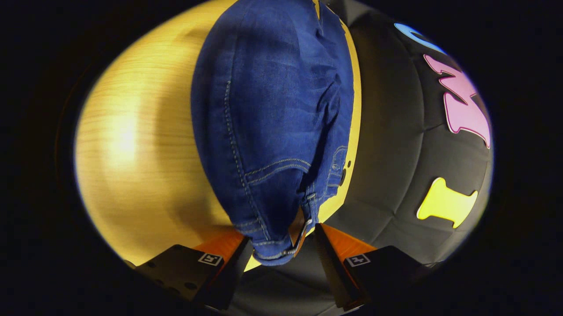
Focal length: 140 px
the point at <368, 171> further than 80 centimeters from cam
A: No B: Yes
A
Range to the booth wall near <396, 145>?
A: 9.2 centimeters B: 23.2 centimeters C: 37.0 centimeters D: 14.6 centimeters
C
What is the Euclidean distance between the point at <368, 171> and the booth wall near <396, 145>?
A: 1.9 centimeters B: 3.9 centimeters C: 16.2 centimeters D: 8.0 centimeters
C
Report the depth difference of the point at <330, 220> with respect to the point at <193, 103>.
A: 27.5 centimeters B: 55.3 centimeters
B
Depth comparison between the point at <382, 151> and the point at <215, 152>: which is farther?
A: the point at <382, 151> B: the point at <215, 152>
A
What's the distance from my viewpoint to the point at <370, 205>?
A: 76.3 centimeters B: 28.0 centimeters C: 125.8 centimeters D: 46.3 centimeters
D
